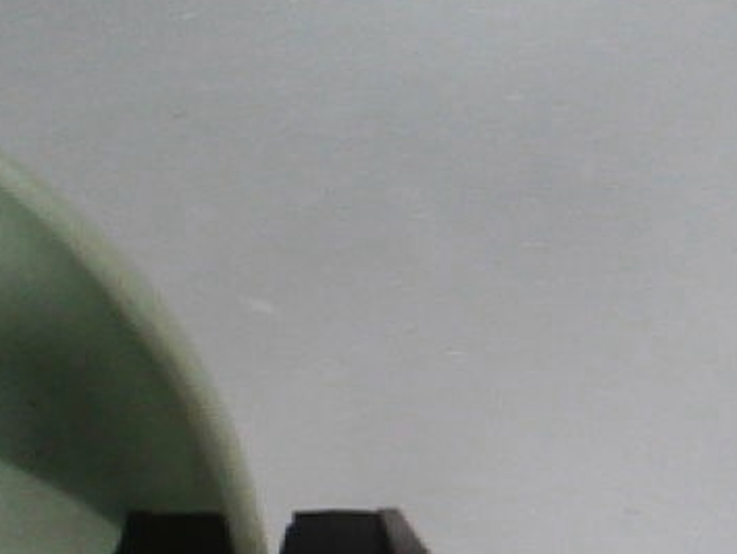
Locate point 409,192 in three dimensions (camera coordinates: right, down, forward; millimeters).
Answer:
(11, -23, 288)

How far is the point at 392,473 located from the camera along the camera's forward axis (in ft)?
0.92

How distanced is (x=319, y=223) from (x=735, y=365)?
11.6 cm

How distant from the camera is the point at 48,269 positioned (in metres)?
0.27

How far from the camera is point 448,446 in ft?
0.92

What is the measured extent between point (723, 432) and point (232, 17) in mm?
174

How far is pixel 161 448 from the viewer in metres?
0.16

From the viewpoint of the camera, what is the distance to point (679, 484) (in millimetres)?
281

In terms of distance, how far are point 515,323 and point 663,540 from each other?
0.07 m

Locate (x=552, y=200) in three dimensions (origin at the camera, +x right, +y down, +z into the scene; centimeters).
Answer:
(4.9, -2.0, 28.8)

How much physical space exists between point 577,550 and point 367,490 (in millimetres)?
57

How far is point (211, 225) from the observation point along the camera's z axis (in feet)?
0.94

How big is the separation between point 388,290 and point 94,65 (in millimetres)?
106

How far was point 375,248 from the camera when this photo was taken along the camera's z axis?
11.27 inches

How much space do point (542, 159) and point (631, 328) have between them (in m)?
0.05

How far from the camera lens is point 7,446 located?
0.518ft

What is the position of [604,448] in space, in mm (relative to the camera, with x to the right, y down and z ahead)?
(62, 46, 281)

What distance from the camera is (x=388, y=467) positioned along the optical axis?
281 millimetres
